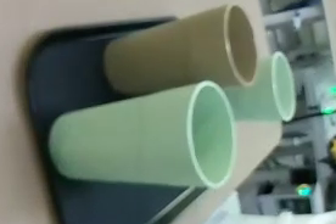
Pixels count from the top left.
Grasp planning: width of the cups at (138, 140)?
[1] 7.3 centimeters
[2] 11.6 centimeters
[1] 7.3 centimeters
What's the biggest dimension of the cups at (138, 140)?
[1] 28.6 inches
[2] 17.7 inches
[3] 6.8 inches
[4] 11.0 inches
[3] 6.8 inches
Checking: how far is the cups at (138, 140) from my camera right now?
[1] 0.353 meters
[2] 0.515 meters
[1] 0.353 meters
